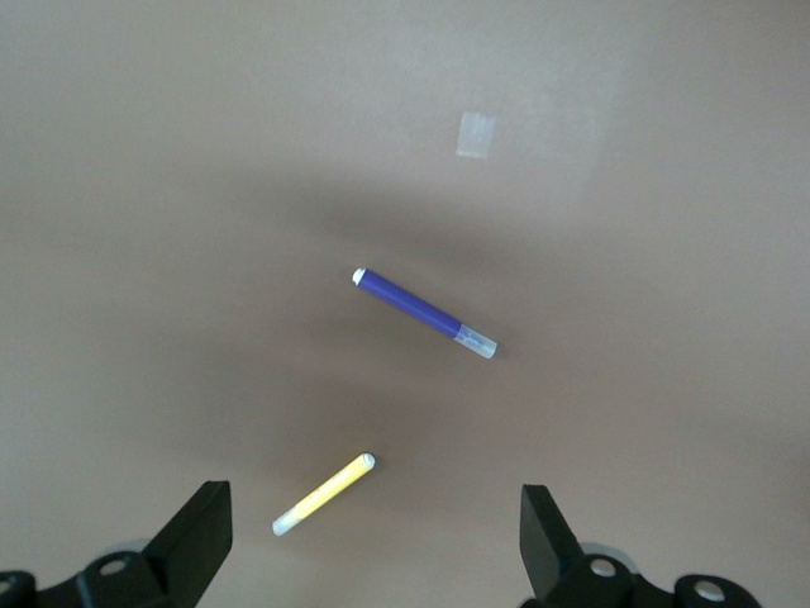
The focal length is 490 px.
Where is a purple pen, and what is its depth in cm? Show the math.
Pixel: (367, 279)
Opposite edges: (354, 273), (494, 351)
Apparent size = √((494 − 354)² + (351 − 273)²) = 160 px
Actual size ≈ 13.3 cm
Distance = focal length × actual size / apparent size = 490 × 13.3 / 160 = 40.7 cm
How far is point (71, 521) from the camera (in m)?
0.513
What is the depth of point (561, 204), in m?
0.375
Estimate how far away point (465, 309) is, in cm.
40.9
